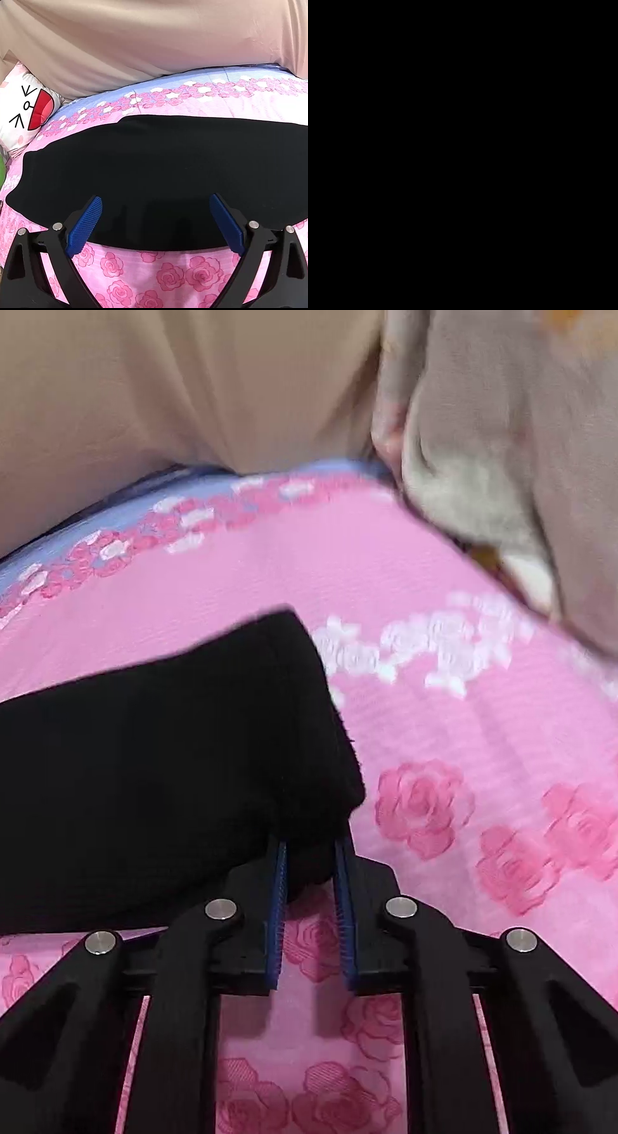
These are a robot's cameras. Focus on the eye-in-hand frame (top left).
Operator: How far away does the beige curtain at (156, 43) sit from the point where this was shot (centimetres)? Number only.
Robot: 31.8
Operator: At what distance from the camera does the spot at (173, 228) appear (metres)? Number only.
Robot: 0.139
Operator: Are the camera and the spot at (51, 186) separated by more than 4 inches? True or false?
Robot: True
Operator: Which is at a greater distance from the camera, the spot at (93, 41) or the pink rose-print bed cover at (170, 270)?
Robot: spot at (93, 41)
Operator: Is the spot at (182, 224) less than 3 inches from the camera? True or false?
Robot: False
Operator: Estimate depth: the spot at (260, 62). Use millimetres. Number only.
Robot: 345
